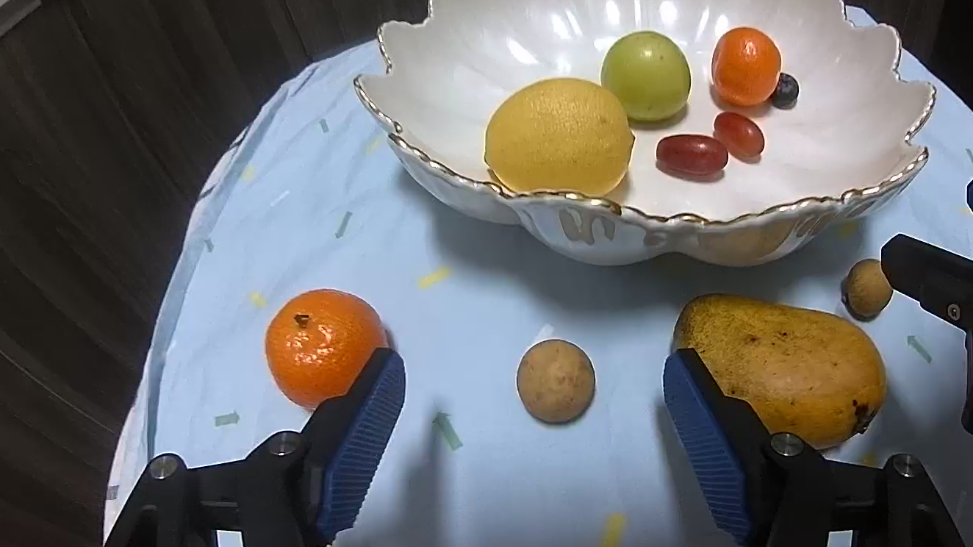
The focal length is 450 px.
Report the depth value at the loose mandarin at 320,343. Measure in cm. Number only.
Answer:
13.6
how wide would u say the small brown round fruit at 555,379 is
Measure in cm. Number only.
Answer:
2.5
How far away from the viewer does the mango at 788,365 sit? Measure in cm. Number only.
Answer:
11.2
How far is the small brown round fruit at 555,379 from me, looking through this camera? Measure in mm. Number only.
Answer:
135
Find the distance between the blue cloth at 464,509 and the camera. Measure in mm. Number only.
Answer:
126
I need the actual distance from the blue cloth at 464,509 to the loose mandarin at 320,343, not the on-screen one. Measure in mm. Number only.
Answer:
72
